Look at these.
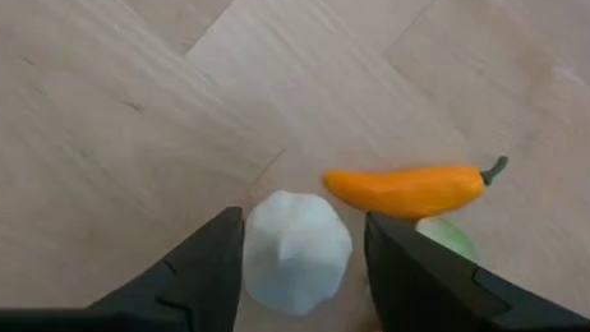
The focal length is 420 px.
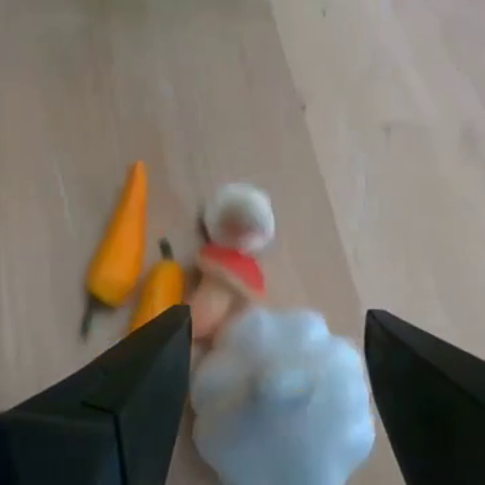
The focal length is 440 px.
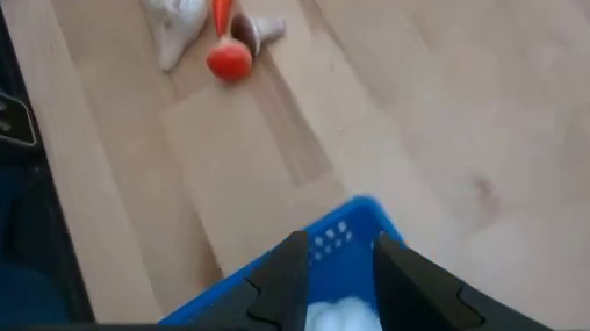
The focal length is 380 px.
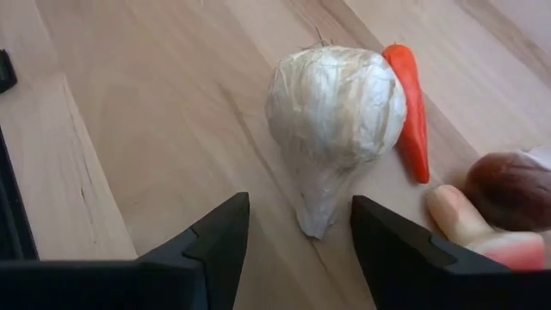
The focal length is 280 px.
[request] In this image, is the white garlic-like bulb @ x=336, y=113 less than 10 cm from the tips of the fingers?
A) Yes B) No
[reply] A
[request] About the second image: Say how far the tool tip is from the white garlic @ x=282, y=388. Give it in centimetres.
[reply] 1.7 cm
